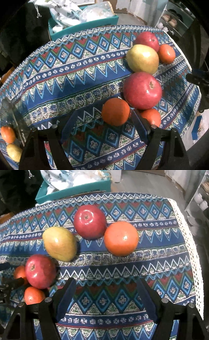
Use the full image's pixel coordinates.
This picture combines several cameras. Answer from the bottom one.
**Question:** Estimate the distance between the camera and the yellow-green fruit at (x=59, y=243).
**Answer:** 16.5 centimeters

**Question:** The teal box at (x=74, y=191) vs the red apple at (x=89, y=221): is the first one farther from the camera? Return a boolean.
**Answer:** true

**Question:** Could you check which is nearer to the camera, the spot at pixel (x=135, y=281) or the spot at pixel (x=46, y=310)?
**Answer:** the spot at pixel (x=46, y=310)

